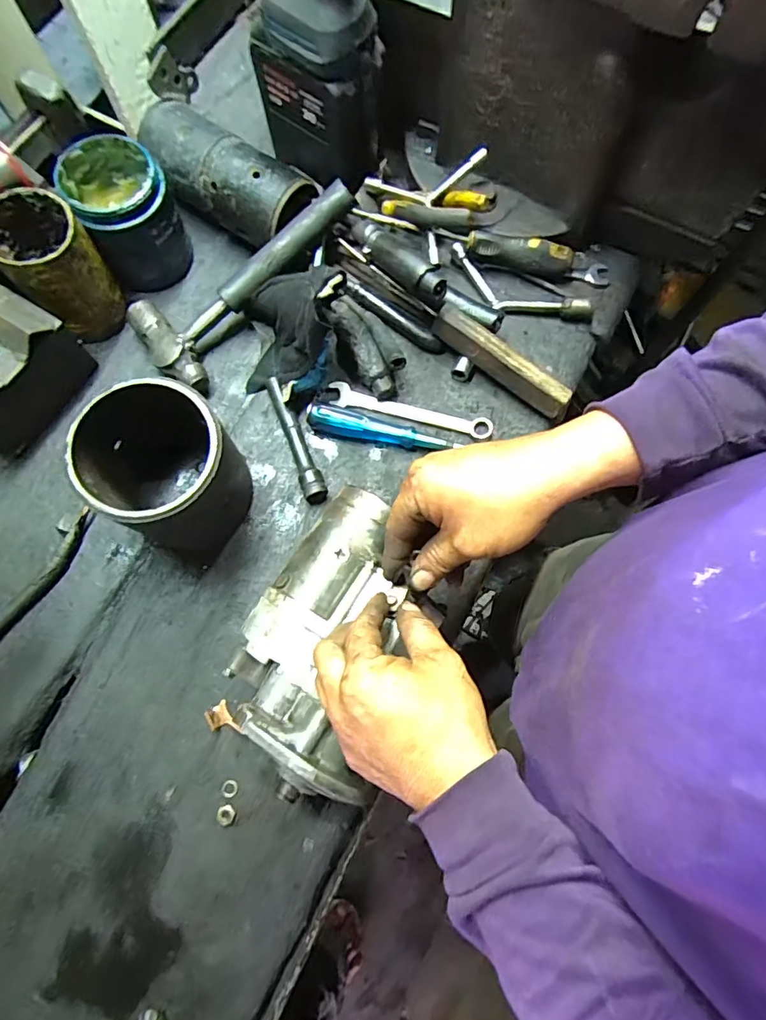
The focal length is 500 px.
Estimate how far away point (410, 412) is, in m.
0.498
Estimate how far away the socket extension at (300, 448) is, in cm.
48.8
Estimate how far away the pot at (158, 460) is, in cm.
42.2
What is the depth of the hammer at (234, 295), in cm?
48.4
